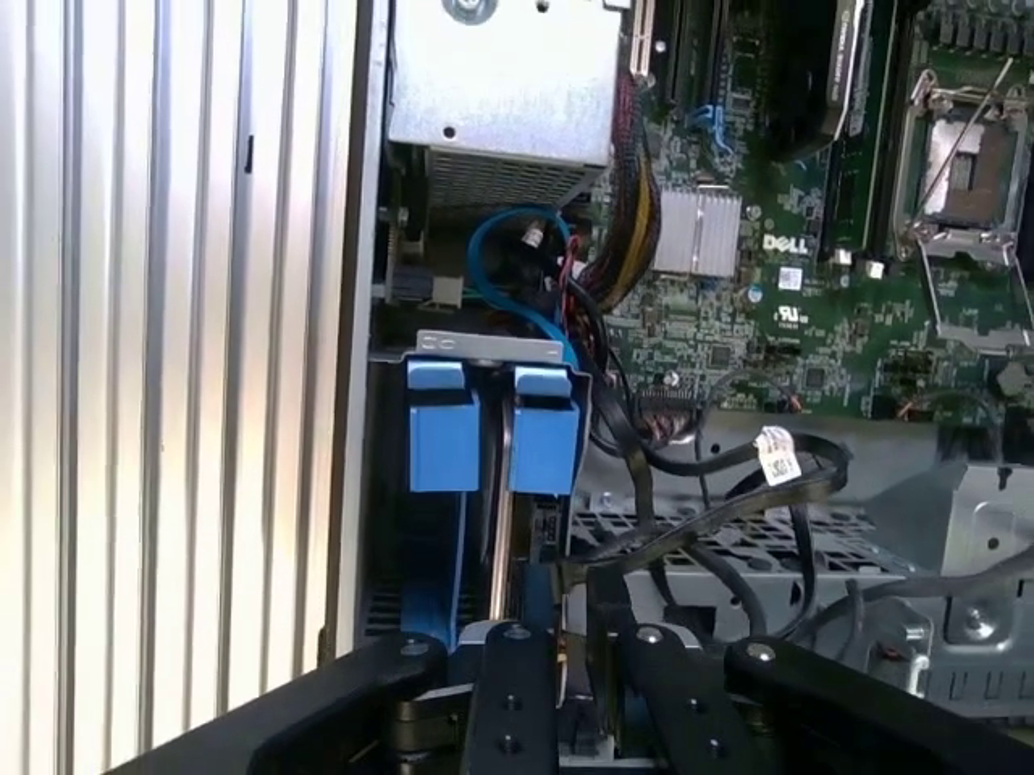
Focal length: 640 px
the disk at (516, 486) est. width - 20 mm
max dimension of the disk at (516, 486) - 40 mm
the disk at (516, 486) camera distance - 196 mm
